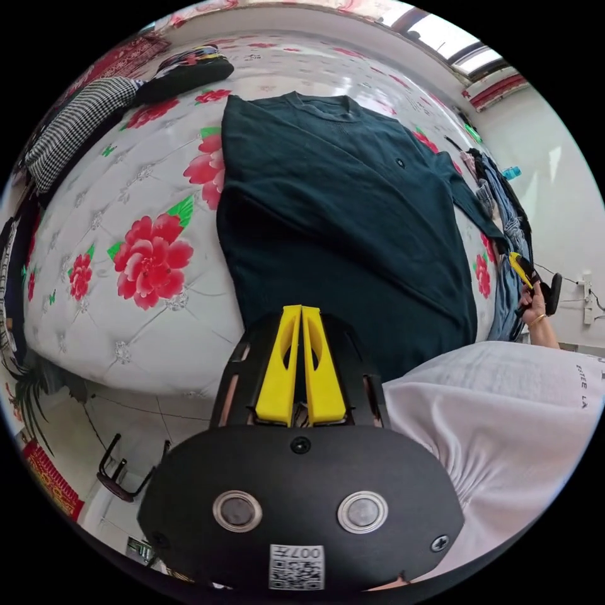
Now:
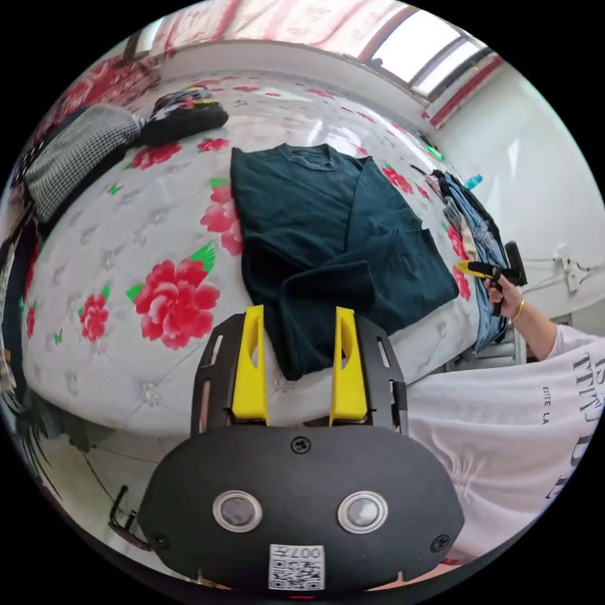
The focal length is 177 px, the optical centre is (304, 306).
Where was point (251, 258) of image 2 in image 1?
[226, 211]
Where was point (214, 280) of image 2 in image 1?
[189, 237]
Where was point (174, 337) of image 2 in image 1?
[145, 296]
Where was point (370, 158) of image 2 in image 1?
[398, 119]
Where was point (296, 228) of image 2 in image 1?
[289, 179]
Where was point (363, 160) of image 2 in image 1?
[390, 119]
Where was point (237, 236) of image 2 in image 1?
[219, 187]
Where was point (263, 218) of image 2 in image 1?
[250, 167]
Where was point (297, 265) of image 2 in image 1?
[282, 219]
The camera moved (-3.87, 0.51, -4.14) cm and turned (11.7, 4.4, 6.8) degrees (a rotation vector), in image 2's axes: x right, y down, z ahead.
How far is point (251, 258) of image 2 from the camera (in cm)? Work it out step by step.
In image 1: (226, 211)
Lens distortion: too large to triangulate
Depth by eye: about 21.9 cm
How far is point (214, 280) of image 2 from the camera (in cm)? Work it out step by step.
In image 1: (189, 237)
Lens distortion: too large to triangulate
Depth by eye: about 21.9 cm
